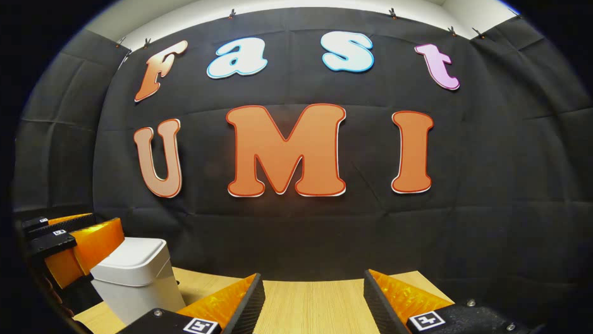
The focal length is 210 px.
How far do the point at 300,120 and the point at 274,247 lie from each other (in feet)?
1.564

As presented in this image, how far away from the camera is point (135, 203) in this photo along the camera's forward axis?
0.624m

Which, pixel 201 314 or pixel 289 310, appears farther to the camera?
pixel 289 310

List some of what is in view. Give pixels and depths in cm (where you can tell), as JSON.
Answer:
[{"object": "white bin", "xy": [135, 278]}, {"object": "wooden table", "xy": [336, 308], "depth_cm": 46.3}]

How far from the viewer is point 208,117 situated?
63.4cm

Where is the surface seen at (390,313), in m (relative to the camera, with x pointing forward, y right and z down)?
(0.068, 0.048, 0.083)

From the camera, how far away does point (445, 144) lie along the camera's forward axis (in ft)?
1.919

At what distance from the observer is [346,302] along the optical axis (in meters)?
0.489

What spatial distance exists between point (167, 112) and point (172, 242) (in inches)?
22.78

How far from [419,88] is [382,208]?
0.517m

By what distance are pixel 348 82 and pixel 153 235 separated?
0.976 m

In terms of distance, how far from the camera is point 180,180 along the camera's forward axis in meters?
0.633

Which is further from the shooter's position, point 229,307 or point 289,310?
point 289,310

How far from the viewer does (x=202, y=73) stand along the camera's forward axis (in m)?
0.644

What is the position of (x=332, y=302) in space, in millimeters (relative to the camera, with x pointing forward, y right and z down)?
(500, 111, 484)

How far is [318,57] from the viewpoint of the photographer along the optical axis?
0.617 metres

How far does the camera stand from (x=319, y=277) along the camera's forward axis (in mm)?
630
